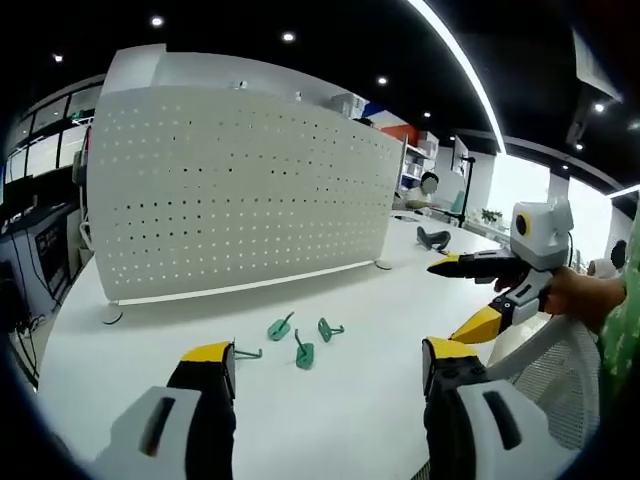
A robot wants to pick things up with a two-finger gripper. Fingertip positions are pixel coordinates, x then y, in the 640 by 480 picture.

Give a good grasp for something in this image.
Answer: [[255, 321], [306, 328]]

